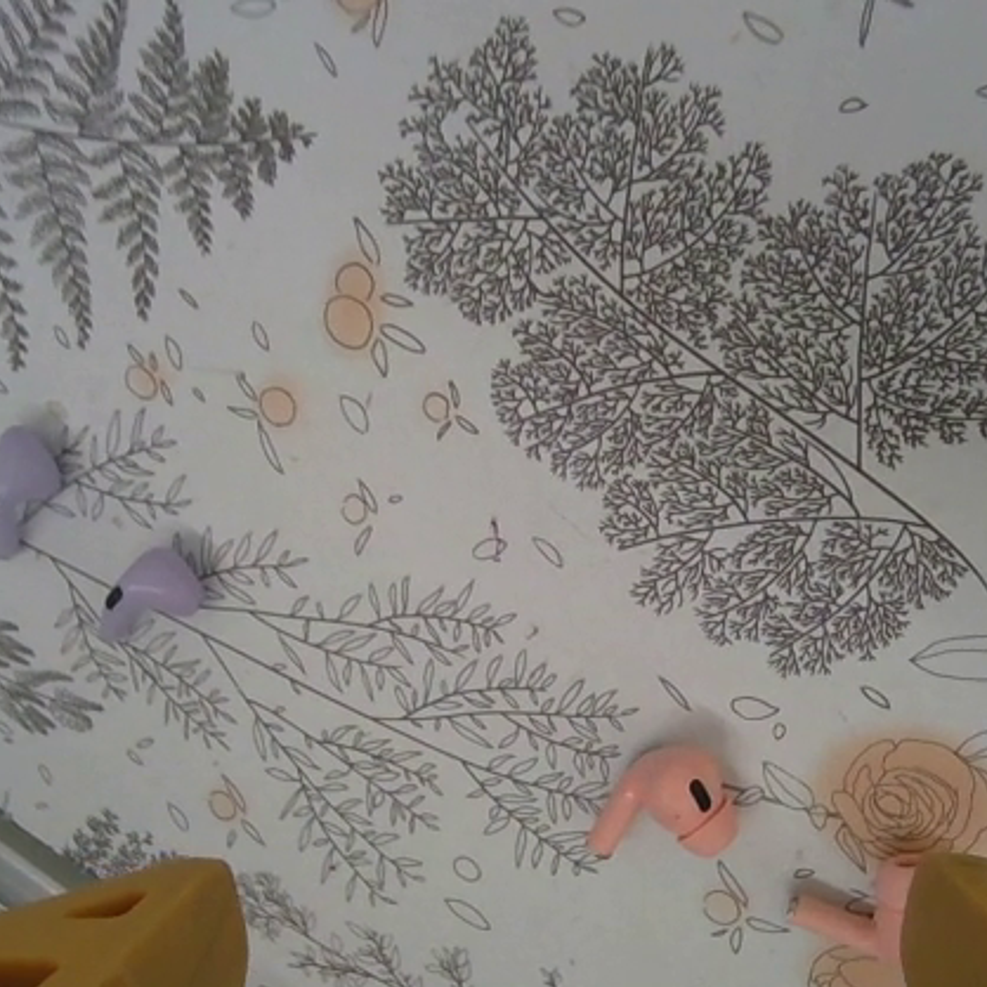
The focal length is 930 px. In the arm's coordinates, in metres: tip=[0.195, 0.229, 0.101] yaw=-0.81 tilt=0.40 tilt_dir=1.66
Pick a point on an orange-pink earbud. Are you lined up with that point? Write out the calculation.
Orange-pink earbud: pixel (674, 780)
Spot straight below the gripper: (721, 649)
Error right in the picture: about -0.007 m
Error up in the picture: about -0.021 m
Picture right, in the arm's axes = (cos(yaw), sin(yaw)) = (cos(-0.81), sin(-0.81)) = (0.689, -0.724)
Picture up, in the arm's axes = (-sin(yaw), cos(yaw)) = (0.724, 0.689)
Move = error right * picture right + error up * picture up = -0.007 * (0.689, -0.724) + (-0.021) * (0.724, 0.689) = (-0.020, -0.009) m
New position = tip + move = (0.195, 0.229) + (-0.020, -0.009) = (0.175, 0.220) m
Length of the move = sqrt((-0.020)^2 + (-0.009)^2) = 0.022 m
Lined up (within 0.02 m)? 0.022 >= 0.02, so no
